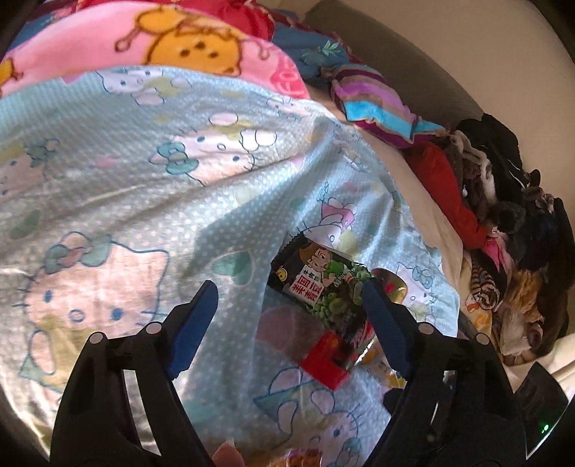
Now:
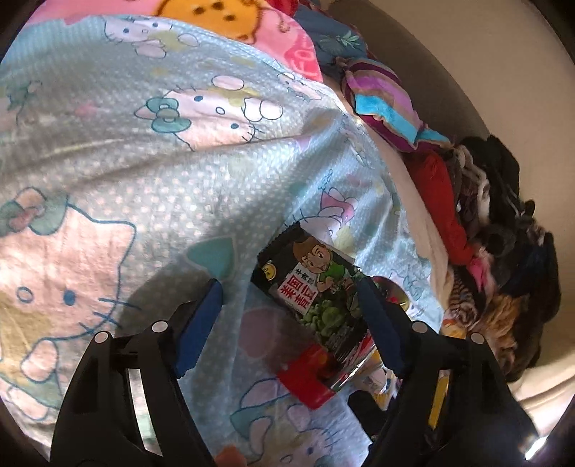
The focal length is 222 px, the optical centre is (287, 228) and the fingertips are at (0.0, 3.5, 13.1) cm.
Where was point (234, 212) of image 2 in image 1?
[246, 231]
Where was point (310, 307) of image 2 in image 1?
[318, 299]
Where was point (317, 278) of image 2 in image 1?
[321, 276]
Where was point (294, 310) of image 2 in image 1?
[305, 303]
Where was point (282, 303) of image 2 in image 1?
[295, 299]
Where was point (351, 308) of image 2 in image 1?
[353, 297]
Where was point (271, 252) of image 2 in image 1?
[281, 259]
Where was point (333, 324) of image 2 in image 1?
[338, 311]
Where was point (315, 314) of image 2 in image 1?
[322, 305]
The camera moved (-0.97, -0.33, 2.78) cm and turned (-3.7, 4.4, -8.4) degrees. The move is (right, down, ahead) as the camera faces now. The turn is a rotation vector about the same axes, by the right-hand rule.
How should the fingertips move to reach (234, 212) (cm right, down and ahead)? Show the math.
In image 1: (246, 231)
Lens distortion: small
With the camera's turn undone = (246, 231) rotated by (3.7, -4.4, 8.4) degrees = (229, 209)
Parallax in x = 229 − 234 = -5 px, too small to triangulate
Depth ≈ 13.5 cm
Right of the camera = (x − centre x) × depth / focal length = (234 − 287) × 13.5 / 222 = -3.2 cm
Down from the camera = (y − centre y) × depth / focal length = (212 − 228) × 13.5 / 222 = -1.0 cm
Offset = (right, down, depth) − fingertips = (-3.2, -1.0, 13.5) − (0.0, 3.5, 13.1) = (-3.2, -4.5, 0.4) cm
Between the fingers? no
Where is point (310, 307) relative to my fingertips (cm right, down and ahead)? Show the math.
In image 1: (318, 299)
Lens distortion: small
With the camera's turn undone = (318, 299) rotated by (3.7, -4.4, 8.4) degrees = (291, 286)
Parallax in y = 286 − 307 = -21 px
Pixels from centre = 286 − 228 = 58 px
Depth = (focal length × move down − pixels from centre × move ahead) / parallax = (222 × (-0.33) − 58 × 2.78) / (-21) = (-73.26 − 161.24) / (-21) = -234.5 / (-21) = 11.2 cm
Right of the camera ≈ 1.2 cm
Down from the camera ≈ 4.2 cm
Offset = (right, down, depth) − fingertips = (1.2, 4.2, 11.2) − (0.0, 3.5, 13.1) = (1.2, 0.7, -1.9) cm
Between the fingers? yes
